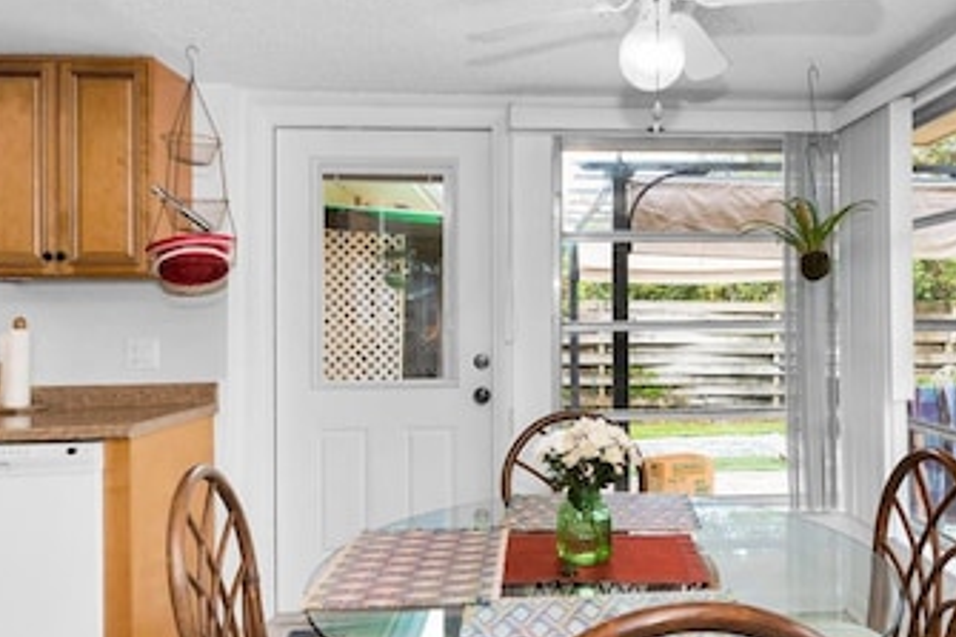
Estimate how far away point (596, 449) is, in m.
1.95
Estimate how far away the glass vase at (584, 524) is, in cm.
196.8
